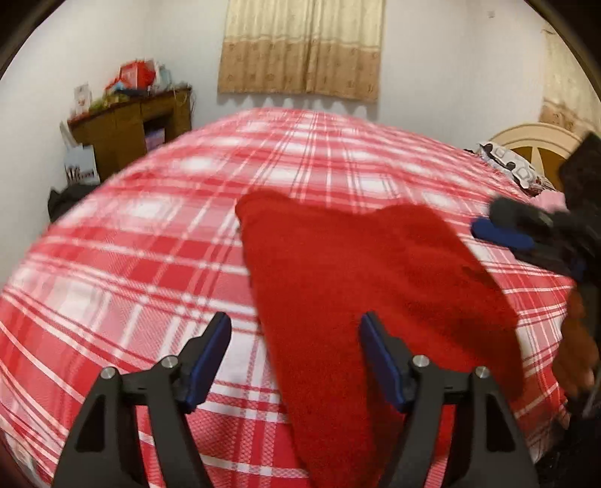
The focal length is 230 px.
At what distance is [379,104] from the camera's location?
152.3 centimetres

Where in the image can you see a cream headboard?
(537, 139)

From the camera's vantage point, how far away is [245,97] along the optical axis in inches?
62.67

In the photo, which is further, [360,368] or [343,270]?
[343,270]

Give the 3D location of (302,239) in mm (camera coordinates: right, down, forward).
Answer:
(7, -13, 180)

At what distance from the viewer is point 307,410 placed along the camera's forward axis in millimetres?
99

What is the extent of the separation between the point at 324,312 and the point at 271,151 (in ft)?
1.284

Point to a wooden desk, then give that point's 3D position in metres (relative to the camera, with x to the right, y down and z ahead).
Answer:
(132, 128), at (-1.019, -0.807, 1.013)

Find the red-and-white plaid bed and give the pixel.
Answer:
(150,240)

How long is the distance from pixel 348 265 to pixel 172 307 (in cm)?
13.3

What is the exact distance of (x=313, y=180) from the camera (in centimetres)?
34.1

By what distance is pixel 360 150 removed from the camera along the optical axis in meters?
0.502

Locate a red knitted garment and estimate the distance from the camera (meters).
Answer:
[376, 285], 0.147 meters

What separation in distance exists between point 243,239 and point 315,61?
188.5 cm

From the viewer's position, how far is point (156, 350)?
12.4cm

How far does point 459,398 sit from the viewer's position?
0.056 m

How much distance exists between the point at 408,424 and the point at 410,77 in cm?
220.6

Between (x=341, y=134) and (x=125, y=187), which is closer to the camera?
(x=125, y=187)

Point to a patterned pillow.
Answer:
(515, 165)

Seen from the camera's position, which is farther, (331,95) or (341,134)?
(331,95)

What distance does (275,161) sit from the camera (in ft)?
1.276

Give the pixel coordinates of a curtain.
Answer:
[301, 49]

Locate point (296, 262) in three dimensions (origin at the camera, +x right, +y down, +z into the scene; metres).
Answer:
(0.002, 0.004, 0.160)
